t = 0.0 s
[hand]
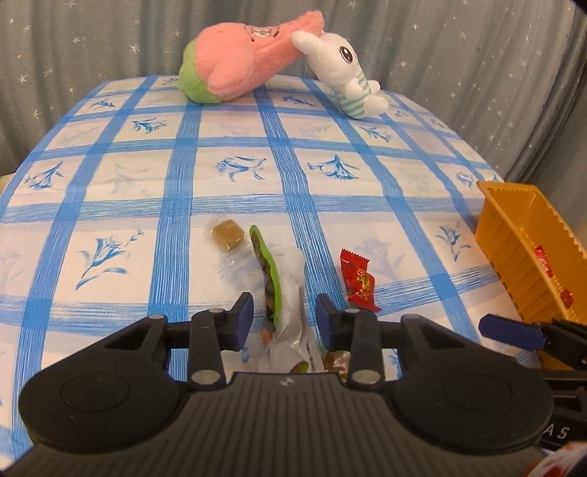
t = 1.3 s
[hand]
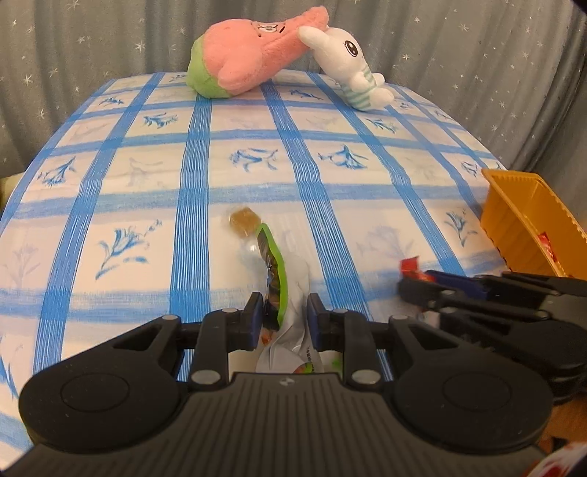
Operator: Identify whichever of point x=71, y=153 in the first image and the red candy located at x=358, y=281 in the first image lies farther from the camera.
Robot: Point x=71, y=153 in the first image.
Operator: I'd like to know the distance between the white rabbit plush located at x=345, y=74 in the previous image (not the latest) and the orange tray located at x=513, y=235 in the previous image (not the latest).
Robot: Approx. 31.2 centimeters.
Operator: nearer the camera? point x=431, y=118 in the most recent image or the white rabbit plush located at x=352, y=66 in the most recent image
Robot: The white rabbit plush located at x=352, y=66 in the most recent image.
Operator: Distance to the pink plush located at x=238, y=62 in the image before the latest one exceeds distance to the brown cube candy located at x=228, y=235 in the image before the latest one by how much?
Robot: Approx. 10.2 centimeters.
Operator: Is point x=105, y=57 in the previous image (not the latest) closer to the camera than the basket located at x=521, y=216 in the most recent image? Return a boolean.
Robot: False
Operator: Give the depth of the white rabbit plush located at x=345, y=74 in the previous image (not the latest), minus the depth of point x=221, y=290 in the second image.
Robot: 16.4 centimeters.
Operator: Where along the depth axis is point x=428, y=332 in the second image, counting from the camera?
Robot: Approx. 8.0 centimeters.
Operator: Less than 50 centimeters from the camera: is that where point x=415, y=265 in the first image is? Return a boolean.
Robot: True
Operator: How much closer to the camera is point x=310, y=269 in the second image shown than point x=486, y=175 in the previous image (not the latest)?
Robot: 19.1 centimeters.
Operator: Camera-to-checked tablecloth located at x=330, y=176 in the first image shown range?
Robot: Approx. 29.6 centimeters.
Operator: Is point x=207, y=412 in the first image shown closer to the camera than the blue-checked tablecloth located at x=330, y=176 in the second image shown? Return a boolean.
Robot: True
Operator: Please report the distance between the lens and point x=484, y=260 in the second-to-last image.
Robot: Approx. 25.6 centimeters.
